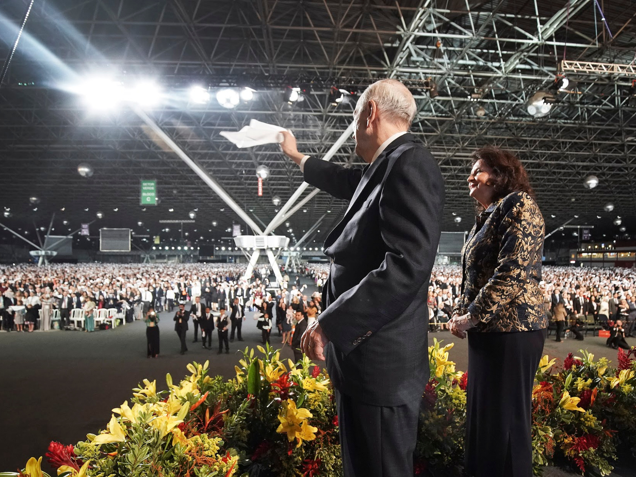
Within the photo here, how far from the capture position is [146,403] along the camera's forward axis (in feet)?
6.01

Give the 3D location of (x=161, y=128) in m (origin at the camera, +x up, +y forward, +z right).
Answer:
(4.80, 15.79, -6.80)

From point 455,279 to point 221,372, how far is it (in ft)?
57.4

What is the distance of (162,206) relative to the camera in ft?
121

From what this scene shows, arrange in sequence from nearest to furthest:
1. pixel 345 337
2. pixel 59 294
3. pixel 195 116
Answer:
1. pixel 345 337
2. pixel 59 294
3. pixel 195 116

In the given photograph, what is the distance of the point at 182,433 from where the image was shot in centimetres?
153

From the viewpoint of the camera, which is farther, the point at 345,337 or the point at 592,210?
the point at 592,210

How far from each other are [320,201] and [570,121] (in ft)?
68.5

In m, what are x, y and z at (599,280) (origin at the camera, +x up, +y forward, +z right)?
(-2.37, 20.73, 16.12)

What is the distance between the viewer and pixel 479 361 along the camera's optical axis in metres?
1.70

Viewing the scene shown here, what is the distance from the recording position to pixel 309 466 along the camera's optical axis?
2.00 meters

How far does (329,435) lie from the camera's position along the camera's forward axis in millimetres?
2145

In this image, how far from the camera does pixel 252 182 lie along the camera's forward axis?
28.2m

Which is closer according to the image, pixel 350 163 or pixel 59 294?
pixel 59 294

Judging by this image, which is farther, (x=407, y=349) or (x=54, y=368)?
(x=54, y=368)

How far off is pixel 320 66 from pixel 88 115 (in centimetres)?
1061

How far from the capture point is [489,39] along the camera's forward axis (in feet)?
30.6

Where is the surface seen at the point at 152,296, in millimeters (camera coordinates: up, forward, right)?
(-2408, 15119, -6924)

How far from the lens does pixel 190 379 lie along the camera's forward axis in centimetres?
232

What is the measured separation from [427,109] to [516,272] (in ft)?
54.5

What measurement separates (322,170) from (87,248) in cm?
5517

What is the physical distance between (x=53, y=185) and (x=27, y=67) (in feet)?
61.3

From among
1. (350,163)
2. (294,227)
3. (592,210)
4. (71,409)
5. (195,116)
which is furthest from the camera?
(294,227)
